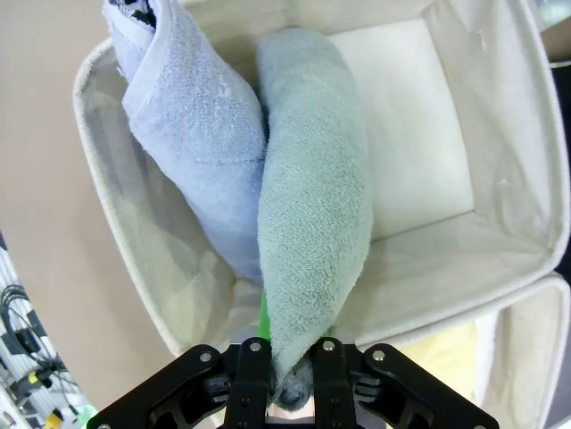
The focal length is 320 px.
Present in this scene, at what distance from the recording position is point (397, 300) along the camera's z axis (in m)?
0.205

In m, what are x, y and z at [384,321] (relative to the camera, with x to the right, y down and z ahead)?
(0.062, 0.061, 0.189)

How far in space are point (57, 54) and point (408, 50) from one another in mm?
378

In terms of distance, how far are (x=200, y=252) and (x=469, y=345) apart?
0.725 ft

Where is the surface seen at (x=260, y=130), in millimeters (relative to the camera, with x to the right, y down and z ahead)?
(-14, -52, 178)

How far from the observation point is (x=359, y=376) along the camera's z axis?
3.73 inches

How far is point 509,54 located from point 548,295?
179 millimetres

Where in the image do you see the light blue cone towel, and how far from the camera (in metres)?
(192, 134), 0.153 metres

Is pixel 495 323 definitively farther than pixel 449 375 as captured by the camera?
Yes

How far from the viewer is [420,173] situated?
11.24 inches

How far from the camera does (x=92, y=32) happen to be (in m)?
0.266

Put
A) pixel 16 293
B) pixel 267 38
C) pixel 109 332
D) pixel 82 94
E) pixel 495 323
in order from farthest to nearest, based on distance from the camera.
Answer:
pixel 16 293 → pixel 109 332 → pixel 495 323 → pixel 267 38 → pixel 82 94

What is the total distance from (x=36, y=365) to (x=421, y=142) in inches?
35.52

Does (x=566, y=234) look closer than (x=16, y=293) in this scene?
Yes

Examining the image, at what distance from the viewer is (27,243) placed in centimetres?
33.8

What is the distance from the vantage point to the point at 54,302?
1.174 feet

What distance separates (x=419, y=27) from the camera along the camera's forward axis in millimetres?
248

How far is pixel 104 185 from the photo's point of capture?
0.540ft
